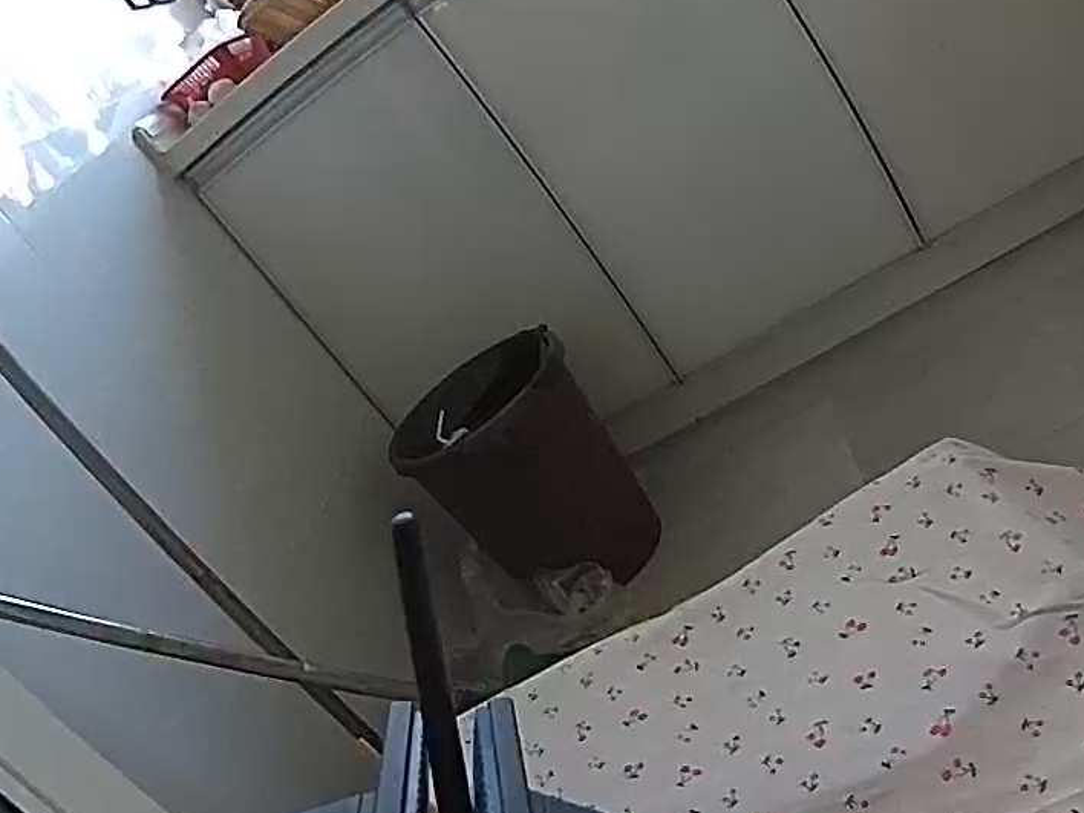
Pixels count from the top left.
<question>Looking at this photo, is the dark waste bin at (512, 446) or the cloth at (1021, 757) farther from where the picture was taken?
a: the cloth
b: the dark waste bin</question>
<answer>b</answer>
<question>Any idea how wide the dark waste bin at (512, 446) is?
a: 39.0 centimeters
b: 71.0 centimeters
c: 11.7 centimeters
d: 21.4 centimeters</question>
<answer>d</answer>
